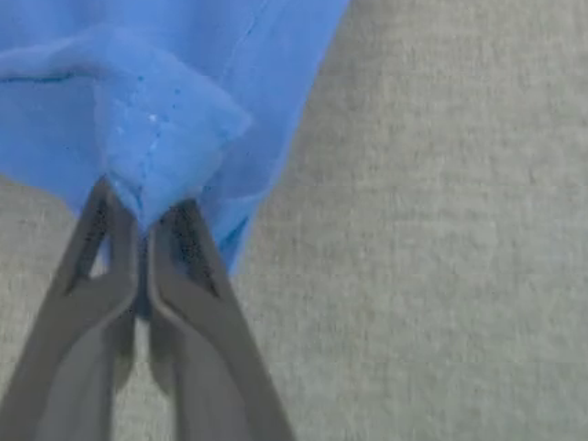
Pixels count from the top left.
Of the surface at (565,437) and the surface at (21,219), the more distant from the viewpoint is the surface at (21,219).
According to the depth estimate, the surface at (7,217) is 7.5 inches from the camera.
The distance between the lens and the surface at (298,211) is 6.9 inches.
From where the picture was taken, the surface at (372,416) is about 6.2 inches away.
